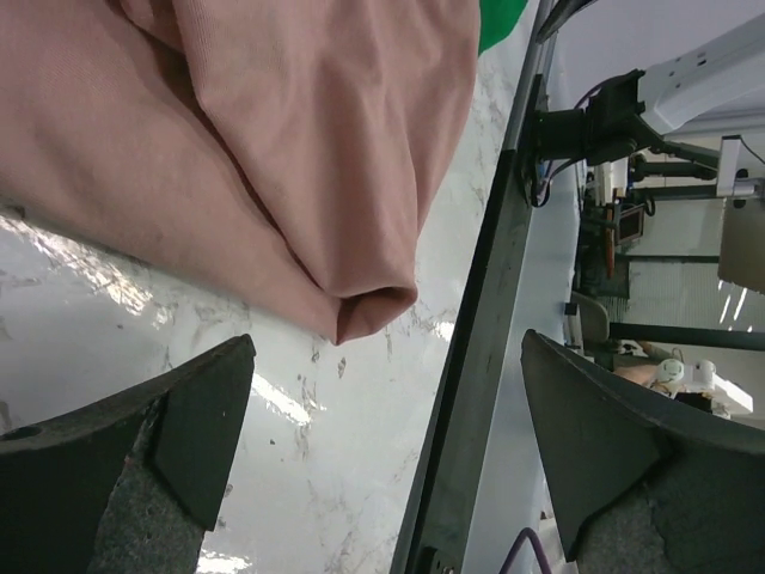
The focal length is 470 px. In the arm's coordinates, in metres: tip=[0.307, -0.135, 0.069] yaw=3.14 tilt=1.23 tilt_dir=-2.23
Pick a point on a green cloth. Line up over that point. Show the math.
Green cloth: pixel (497, 17)
Where the gripper would land: (238, 334)
Offset right in the image ≈ 0.232 m
Offset up in the image ≈ 0.220 m
Image right, in the arm's axes = (cos(yaw), sin(yaw)) = (cos(3.14), sin(3.14)) = (-1.000, 0.002)
Image up, in the arm's axes = (-sin(yaw), cos(yaw)) = (-0.002, -1.000)
Move = offset right · image right + offset up · image up = 0.232 · (-1.000, 0.002) + 0.220 · (-0.002, -1.000) = (-0.232, -0.220) m
Goal = tip + move = (0.307, -0.135) + (-0.232, -0.220) = (0.075, -0.355) m
Length of the move = √((-0.232)² + (-0.220)²) = 0.320 m
Lined up to begin with (within 0.02 m)? 0.320 ≥ 0.02, so no
